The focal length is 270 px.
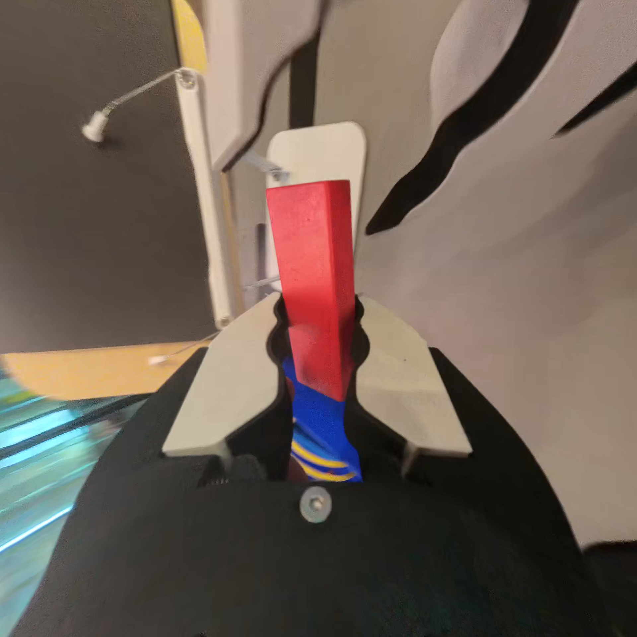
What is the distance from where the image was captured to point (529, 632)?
3.6 cm

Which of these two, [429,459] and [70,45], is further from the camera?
[70,45]

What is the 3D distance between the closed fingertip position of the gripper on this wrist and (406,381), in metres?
0.074

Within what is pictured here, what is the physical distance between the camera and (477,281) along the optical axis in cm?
26.5

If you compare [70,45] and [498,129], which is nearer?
[498,129]

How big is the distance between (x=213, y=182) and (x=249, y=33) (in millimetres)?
190

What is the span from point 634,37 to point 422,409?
0.309 ft

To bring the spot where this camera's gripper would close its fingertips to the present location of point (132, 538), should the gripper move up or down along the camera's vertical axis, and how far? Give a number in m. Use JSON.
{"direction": "down", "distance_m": 0.047}

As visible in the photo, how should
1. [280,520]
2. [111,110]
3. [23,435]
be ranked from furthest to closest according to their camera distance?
[23,435], [111,110], [280,520]

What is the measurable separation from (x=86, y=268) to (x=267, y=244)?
254 millimetres

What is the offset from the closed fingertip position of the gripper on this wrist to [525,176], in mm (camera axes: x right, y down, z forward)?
(172, -107, 80)

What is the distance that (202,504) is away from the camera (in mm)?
49

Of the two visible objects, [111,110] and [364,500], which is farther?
[111,110]

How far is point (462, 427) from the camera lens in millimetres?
67

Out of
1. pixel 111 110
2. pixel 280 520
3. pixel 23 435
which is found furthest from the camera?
pixel 23 435

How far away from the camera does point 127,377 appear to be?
0.278m

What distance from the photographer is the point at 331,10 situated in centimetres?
28.8

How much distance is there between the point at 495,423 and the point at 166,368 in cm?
29.4

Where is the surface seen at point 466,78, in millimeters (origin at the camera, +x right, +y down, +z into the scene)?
(46, -75, 84)

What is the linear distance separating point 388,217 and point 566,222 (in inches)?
8.08

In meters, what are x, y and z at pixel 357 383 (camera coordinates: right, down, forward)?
(0.011, 0.019, 0.078)

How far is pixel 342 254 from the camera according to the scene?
9.7 cm

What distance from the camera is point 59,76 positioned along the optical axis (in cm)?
20.5

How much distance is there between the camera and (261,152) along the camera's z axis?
41.0 cm

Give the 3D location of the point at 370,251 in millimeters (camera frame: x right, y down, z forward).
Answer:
(65, -84, 333)

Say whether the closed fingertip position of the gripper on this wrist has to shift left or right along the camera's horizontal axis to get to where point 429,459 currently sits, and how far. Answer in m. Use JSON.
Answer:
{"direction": "right", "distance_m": 0.024}

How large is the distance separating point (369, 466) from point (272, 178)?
40.6 centimetres
